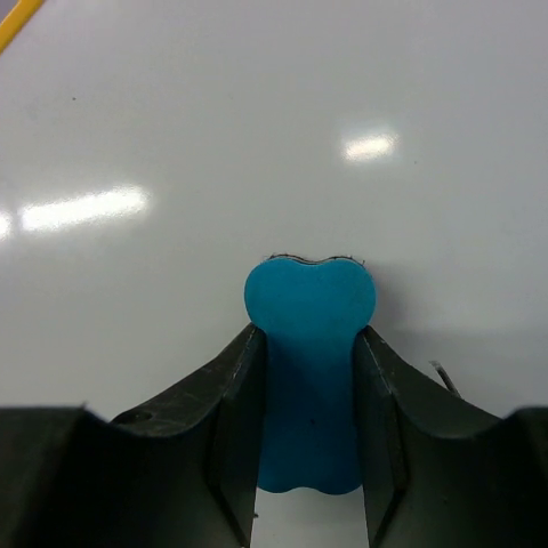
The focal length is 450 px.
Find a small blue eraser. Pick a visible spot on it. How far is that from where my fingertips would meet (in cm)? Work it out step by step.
Where the fingertips would meet: at (302, 329), depth ≈ 14.9 cm
Small blue eraser: at (309, 303), depth ≈ 12.9 cm
Ahead = object depth − fingertip depth = 12.9 − 14.9 = -2.0 cm
Right of the fingertips ≈ 0.2 cm
Down from the fingertips ≈ -1.0 cm
Distance = √(ahead² + right² + down²) = √((-2.0)² + 0.2² + (-1.0)²) = 2.2 cm
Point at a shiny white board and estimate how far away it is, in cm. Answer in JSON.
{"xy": [405, 114], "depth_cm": 15.9}
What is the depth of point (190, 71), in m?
0.166
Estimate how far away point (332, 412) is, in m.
0.132
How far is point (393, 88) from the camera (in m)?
0.159
